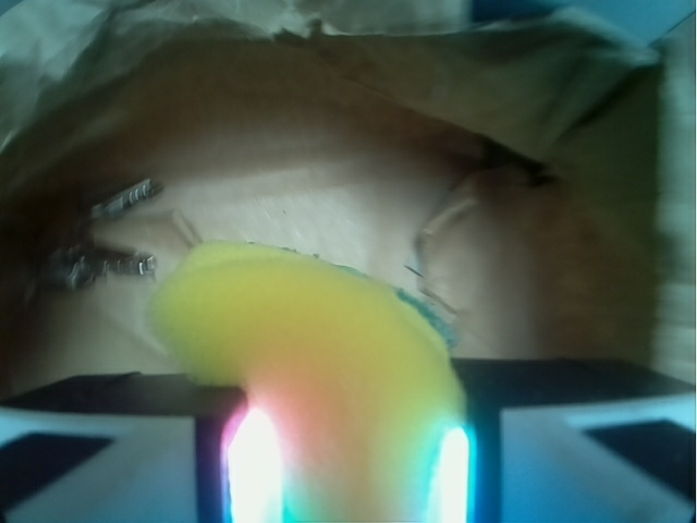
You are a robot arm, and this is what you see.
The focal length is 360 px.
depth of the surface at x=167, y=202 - 16 centimeters
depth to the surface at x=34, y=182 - 13 centimeters
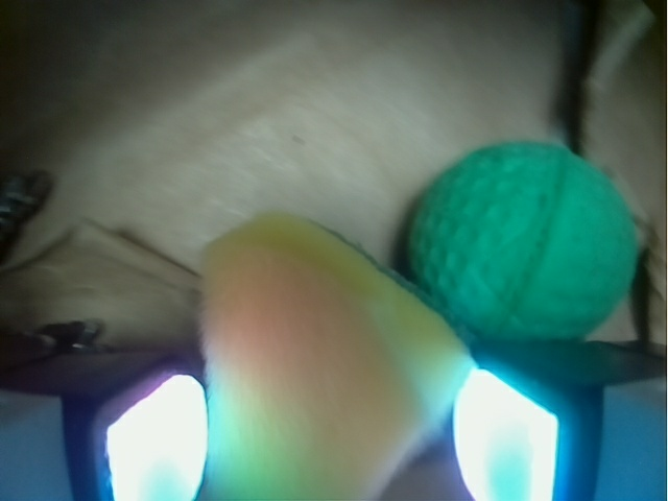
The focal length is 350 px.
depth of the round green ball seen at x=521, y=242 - 6 centimeters
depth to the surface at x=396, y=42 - 8 centimeters
